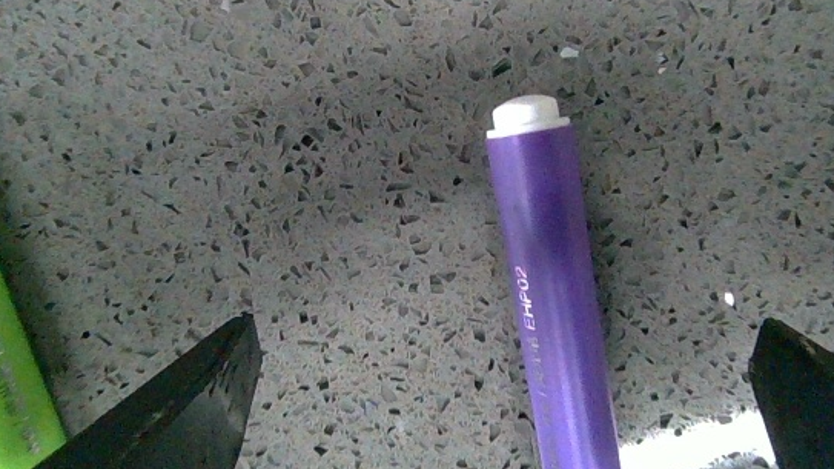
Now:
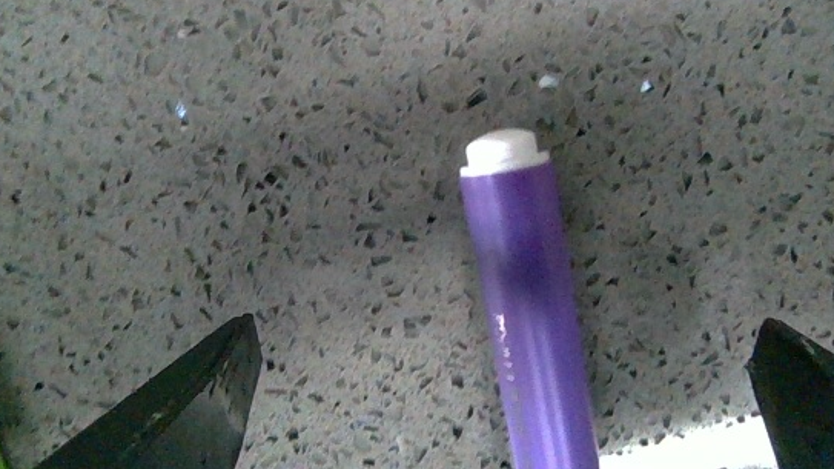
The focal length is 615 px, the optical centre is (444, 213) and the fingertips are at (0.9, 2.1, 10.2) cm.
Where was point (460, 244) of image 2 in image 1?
[484, 205]
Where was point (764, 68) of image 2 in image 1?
[772, 42]
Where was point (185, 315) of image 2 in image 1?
[223, 270]
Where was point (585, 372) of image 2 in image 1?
[601, 328]
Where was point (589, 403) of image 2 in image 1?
[604, 360]
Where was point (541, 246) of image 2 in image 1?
[562, 206]
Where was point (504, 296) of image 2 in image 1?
[527, 254]
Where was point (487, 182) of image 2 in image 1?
[513, 142]
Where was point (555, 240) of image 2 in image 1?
[575, 201]
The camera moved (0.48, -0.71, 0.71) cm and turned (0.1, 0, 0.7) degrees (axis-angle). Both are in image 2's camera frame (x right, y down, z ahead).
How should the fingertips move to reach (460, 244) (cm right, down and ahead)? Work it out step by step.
Match in image 1: (484, 205)
Lens distortion: small
Without the rotation = (484, 205) rotated by (-0.1, 0, -0.7) degrees = (484, 206)
Shift in y = 206 − 244 = -38 px
Pixels from centre = 206 − 213 = -7 px
Depth = (focal length × move down − pixels from centre × move ahead) ÷ shift = (615 × (-0.71) − (-7) × 0.71) ÷ (-38) = (-436.65 − (-4.97)) ÷ (-38) = -431.68 ÷ (-38) = 11.4 cm
Right of the camera = (x − centre x) × depth ÷ focal length = (460 − 444) × 11.4 ÷ 615 = 0.3 cm
Down from the camera = (y − centre y) × depth ÷ focal length = (244 − 213) × 11.4 ÷ 615 = 0.6 cm
Offset = (right, down, depth) − fingertips = (0.3, 0.6, 11.4) − (0.9, 2.1, 10.2) = (-0.6, -1.5, 1.2) cm
Between the fingers? no
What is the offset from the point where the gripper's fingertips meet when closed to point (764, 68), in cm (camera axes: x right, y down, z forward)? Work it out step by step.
Match in image 1: (772, 42)
Lens distortion: small
Without the rotation = (772, 42) rotated by (-0.1, 0, -0.7) degrees = (770, 39)
Shift in y = 39 − 68 = -29 px
Pixels from centre = 39 − 213 = -174 px
Depth = (focal length × move down − pixels from centre × move ahead) ÷ shift = (615 × (-0.71) − (-174) × 0.71) ÷ (-29) = (-436.65 − (-123.54)) ÷ (-29) = -313.11 ÷ (-29) = 10.8 cm
Right of the camera = (x − centre x) × depth ÷ focal length = (764 − 444) × 10.8 ÷ 615 = 5.6 cm
Down from the camera = (y − centre y) × depth ÷ focal length = (68 − 213) × 10.8 ÷ 615 = -2.5 cm
Offset = (right, down, depth) − fingertips = (5.6, -2.5, 10.8) − (0.9, 2.1, 10.2) = (4.7, -4.6, 0.6) cm
Between the fingers? no
